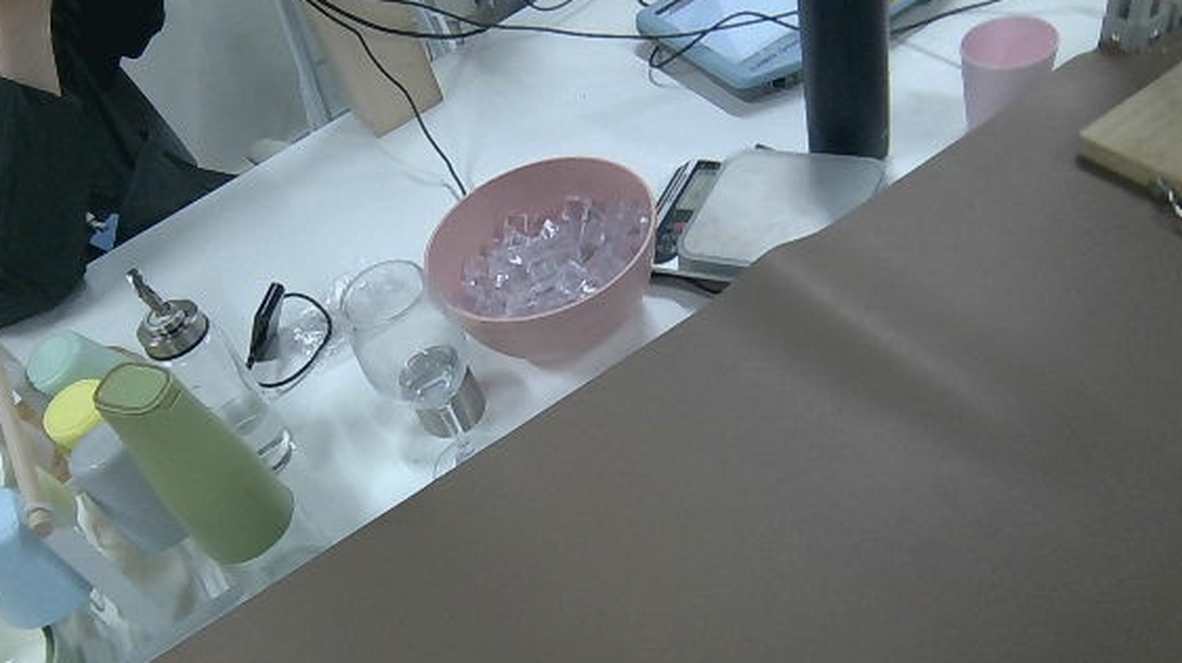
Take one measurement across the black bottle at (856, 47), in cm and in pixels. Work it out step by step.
Physical span ≈ 6.6 cm
Opposite edges: (804, 48), (888, 47)
Span in the image = √((888 - 804)² + (48 - 47)²) = 84 px
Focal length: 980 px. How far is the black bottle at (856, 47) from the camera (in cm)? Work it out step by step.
Distance from the camera = focal length · physical span / span in the image = 980 · 6.6 / 84 = 77.0 cm
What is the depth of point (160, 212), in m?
1.213
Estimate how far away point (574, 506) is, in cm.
61.0
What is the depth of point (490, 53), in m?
1.194
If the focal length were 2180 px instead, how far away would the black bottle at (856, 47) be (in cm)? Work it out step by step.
Distance from the camera = focal length · physical span / span in the image = 2180 · 6.6 / 84 = 171.3 cm
